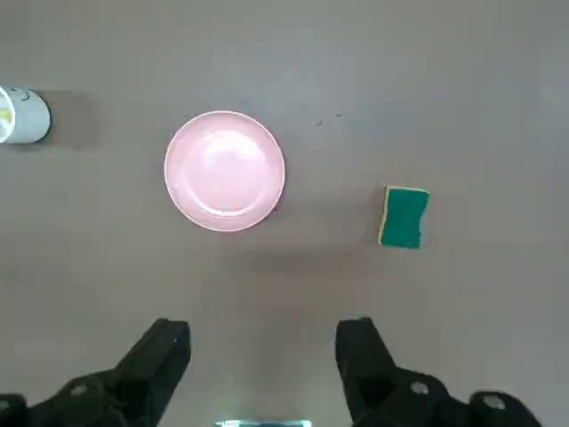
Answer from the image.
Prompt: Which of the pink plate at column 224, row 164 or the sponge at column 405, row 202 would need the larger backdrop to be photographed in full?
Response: The pink plate.

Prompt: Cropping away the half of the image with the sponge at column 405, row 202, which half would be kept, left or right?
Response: Left.

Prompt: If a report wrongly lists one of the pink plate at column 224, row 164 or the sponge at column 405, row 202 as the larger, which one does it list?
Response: The sponge.

